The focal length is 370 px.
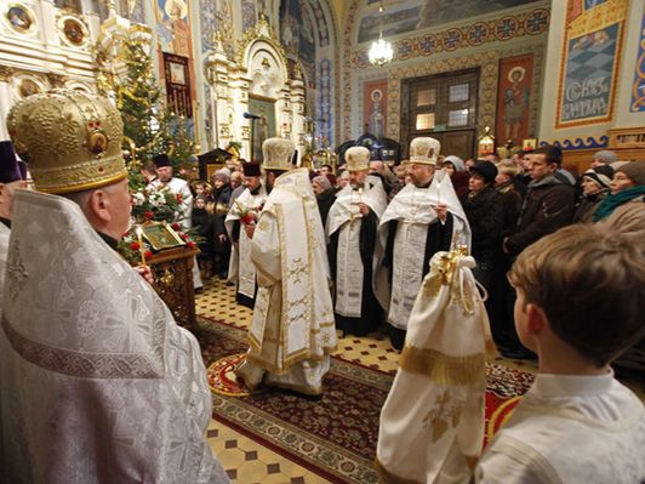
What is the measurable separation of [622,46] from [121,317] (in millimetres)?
8028

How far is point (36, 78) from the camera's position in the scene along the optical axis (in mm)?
8151

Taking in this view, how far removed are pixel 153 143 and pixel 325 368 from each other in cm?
619

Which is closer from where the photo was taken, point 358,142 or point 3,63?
point 3,63

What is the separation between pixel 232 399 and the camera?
312 centimetres

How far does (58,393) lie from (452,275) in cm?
117

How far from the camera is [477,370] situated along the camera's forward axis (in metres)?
1.29

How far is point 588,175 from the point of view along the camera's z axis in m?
3.87

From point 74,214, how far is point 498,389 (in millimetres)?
3548

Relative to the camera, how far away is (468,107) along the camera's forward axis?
15.1 m

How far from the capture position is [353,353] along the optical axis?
402 centimetres

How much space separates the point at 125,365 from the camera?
2.67 feet

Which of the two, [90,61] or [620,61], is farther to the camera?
[90,61]

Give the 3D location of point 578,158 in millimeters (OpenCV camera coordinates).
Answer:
(4637, -1516, 6779)

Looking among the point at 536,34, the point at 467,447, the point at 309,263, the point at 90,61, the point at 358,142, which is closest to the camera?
the point at 467,447

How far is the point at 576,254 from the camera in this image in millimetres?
836

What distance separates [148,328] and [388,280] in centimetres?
378

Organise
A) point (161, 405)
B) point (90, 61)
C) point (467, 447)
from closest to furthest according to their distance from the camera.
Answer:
point (161, 405) < point (467, 447) < point (90, 61)

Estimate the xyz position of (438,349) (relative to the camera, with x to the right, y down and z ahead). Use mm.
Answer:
(410, 383, 1314)

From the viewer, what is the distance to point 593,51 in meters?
6.47

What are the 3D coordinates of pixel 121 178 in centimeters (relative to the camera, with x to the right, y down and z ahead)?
(-62, -19, 111)

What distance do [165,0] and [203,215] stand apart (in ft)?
23.5
